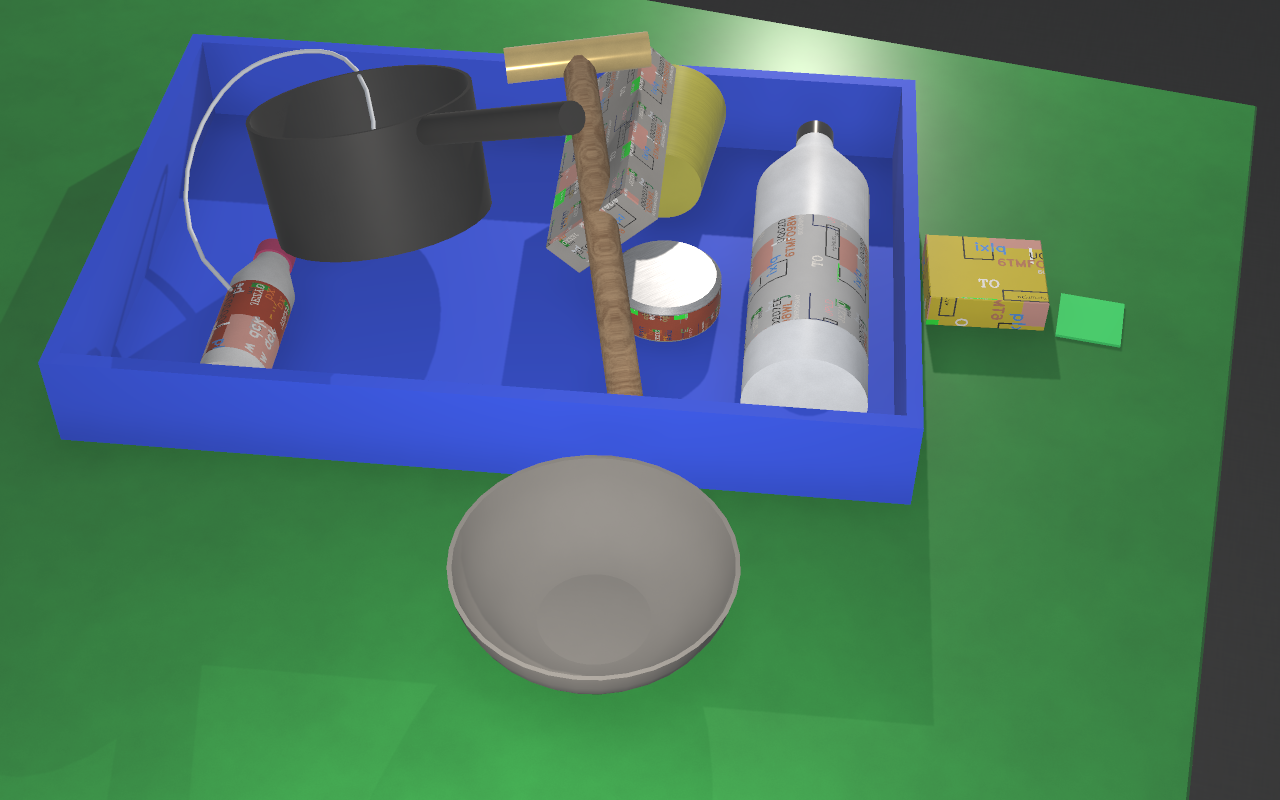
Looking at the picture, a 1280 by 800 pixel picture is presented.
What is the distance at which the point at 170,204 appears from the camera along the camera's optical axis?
4.855ft

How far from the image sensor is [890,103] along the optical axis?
1512 mm

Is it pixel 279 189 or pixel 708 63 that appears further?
pixel 708 63

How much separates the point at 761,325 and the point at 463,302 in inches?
9.95

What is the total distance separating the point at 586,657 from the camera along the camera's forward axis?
3.852ft

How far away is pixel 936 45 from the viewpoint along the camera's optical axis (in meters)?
3.180

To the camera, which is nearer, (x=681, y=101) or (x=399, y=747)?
(x=399, y=747)

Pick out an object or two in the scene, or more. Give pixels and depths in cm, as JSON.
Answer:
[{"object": "can", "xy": [671, 290], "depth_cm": 137.4}, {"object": "tile", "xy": [1090, 320], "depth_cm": 141.0}]

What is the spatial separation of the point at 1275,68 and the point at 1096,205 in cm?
182.3

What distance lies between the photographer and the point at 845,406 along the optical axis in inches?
50.19

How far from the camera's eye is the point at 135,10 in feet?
5.573

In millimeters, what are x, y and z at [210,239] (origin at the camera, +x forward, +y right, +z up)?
(1464, -340, 127)

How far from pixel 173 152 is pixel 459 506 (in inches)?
16.65

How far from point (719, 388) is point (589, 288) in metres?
0.146

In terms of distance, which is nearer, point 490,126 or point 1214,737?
point 490,126

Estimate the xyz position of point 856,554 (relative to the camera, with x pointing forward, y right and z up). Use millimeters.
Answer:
(1243, 146, -104)

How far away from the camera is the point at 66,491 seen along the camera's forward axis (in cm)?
127.5

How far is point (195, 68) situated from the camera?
4.981 ft
